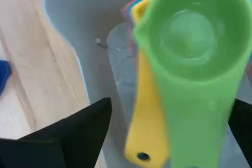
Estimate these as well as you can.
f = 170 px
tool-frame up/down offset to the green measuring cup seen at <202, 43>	up 4 centimeters
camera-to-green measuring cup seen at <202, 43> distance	9 centimeters
